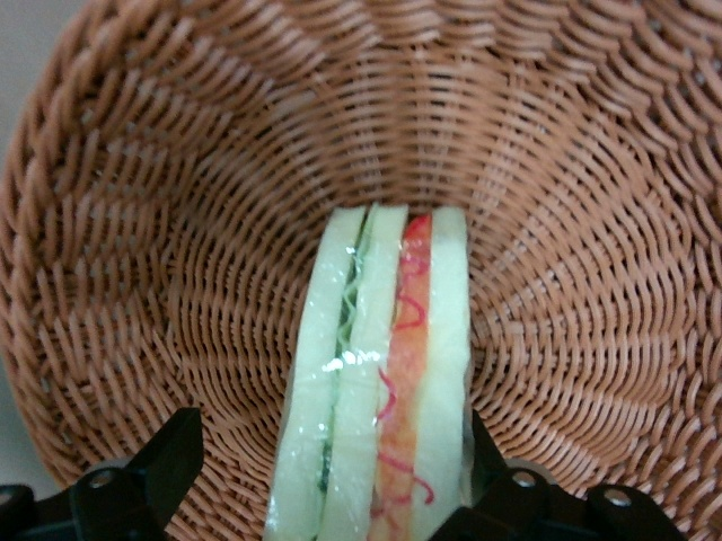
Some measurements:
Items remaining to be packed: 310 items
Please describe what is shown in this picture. A sandwich in clear wrapping is positioned between the black jaws of a gripper, with a woven brown wicker basket behind it.
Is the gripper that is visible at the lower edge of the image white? No, it is black.
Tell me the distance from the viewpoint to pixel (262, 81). Approximately 15.1 cm
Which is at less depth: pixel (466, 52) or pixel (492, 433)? Pixel (466, 52)
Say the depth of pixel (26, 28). Approximately 17.2 cm
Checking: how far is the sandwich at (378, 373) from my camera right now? Approximately 12.3 cm
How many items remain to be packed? 310 items
